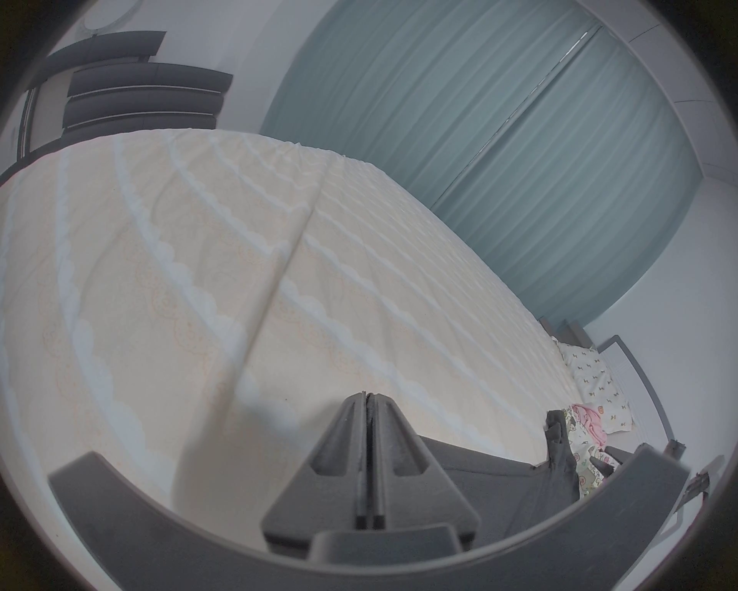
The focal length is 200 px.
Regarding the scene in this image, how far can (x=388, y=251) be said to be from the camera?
31.0 cm

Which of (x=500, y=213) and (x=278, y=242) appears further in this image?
(x=500, y=213)

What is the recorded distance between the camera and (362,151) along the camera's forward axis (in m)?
1.33

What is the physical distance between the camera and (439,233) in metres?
0.68

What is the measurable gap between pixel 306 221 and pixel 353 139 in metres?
1.55

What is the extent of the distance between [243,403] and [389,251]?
0.905 ft

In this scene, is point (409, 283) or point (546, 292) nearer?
point (409, 283)

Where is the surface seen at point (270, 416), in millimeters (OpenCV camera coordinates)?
(-53, 65, 91)

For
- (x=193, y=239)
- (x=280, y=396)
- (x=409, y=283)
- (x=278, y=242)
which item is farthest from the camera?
(x=409, y=283)

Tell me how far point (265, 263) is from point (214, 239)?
5.1 cm

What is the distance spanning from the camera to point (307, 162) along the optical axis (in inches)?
15.60

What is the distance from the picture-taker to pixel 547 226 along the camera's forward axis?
106.2 cm

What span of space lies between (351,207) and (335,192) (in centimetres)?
5.3

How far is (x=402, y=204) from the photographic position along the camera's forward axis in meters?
0.66

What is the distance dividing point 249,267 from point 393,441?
0.15 m

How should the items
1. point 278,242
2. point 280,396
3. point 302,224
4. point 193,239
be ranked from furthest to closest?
point 302,224
point 278,242
point 193,239
point 280,396

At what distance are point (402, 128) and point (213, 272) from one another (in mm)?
1607

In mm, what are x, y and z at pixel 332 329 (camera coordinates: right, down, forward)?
(-28, 27, 154)

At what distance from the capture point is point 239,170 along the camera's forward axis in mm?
230

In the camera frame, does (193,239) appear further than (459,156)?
No

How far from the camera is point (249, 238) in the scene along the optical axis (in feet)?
0.54

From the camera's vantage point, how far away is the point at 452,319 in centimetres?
29.0

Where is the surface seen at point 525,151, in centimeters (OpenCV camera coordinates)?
(103.6, -94.6, 91.4)
